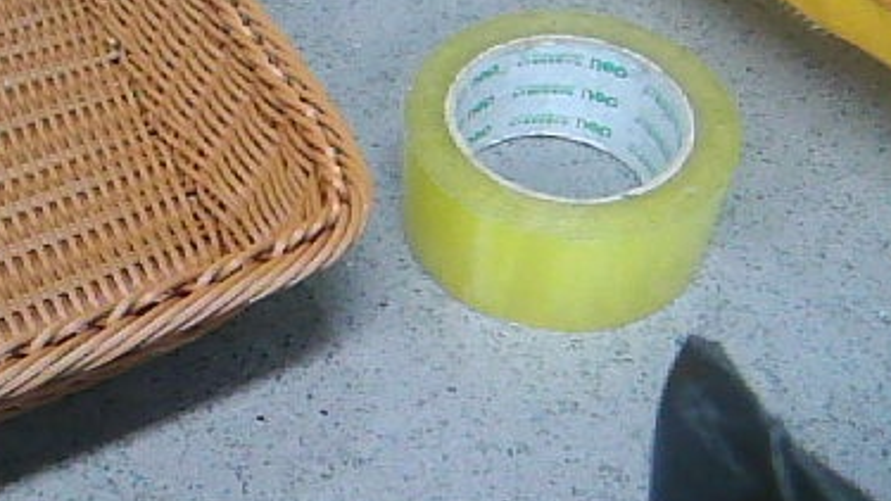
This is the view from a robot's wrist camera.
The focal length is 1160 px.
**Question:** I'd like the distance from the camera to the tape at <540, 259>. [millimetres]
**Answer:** 361 millimetres

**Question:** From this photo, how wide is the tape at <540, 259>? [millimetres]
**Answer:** 103 millimetres

